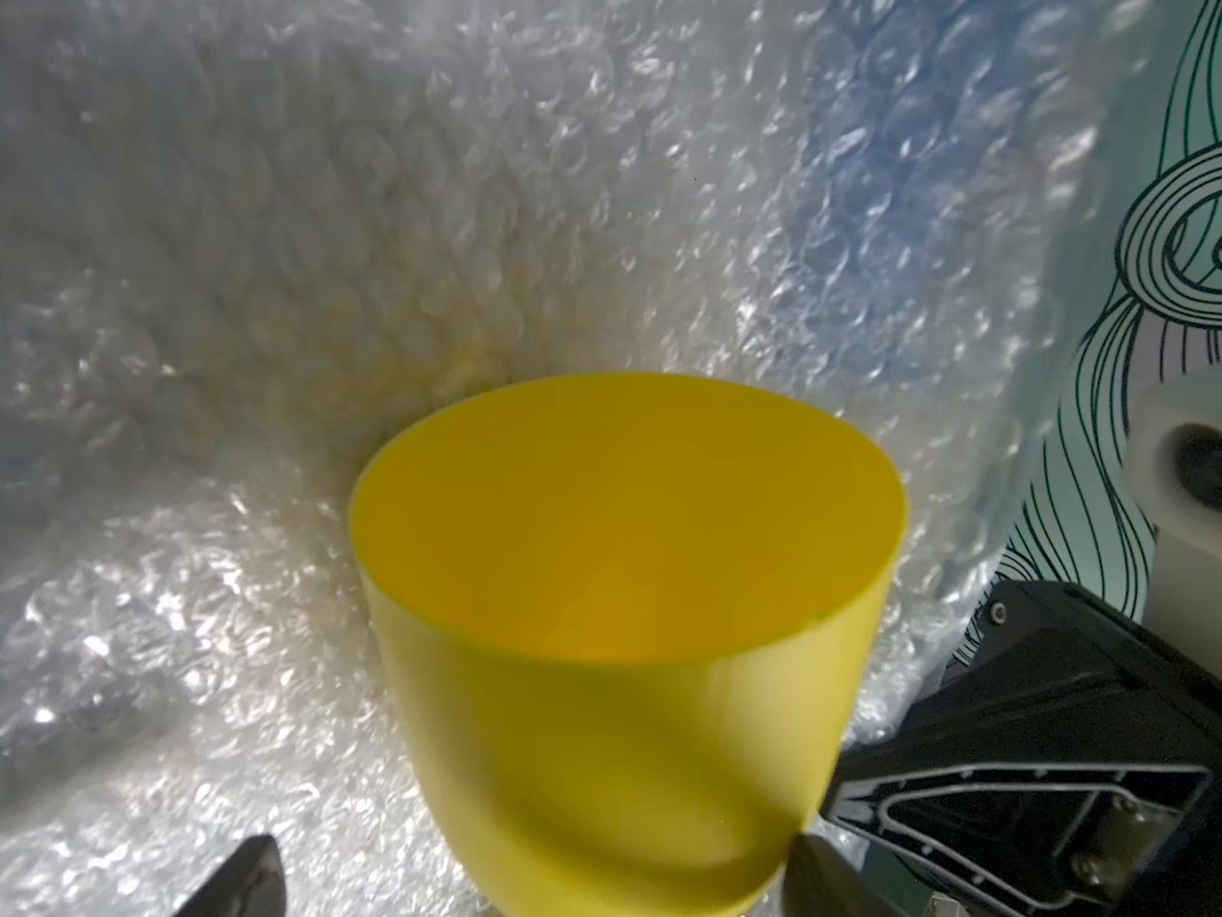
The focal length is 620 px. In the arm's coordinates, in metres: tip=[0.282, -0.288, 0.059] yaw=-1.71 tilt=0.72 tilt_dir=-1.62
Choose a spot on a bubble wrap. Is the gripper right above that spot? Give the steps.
Bubble wrap: pixel (128, 321)
Where the gripper would land: (360, 679)
Gap right in the picture: about -0.027 m
Gap up in the picture: about 0.072 m
Picture right, in the arm's axes = (cos(yaw), sin(yaw)) = (cos(-1.71), sin(-1.71)) = (-0.139, -0.990)
Picture up, in the arm's axes = (-sin(yaw), cos(yaw)) = (0.990, -0.139)
Move = gap right * picture right + gap up * picture up = -0.027 * (-0.139, -0.990) + 0.072 * (0.990, -0.139) = (0.075, 0.017) m
Target = tip + move = (0.282, -0.288) + (0.075, 0.017) = (0.357, -0.271) m
Length of the move = sqrt(0.075^2 + 0.017^2) = 0.077 m
Lined up (within 0.02 m)? 0.077 >= 0.02, so no
